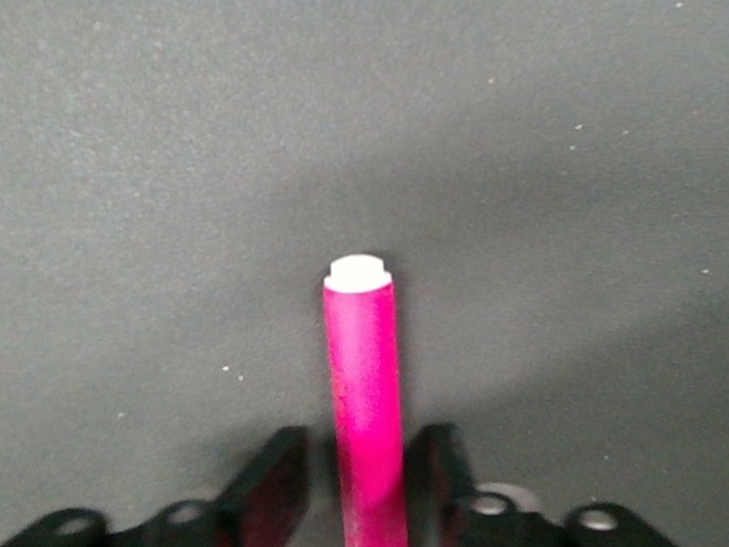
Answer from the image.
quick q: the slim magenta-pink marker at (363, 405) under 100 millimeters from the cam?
No
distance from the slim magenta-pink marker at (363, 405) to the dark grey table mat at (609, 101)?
91 millimeters
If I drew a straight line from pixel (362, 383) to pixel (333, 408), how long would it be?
16 millimeters
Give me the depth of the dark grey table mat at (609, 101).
140 millimeters
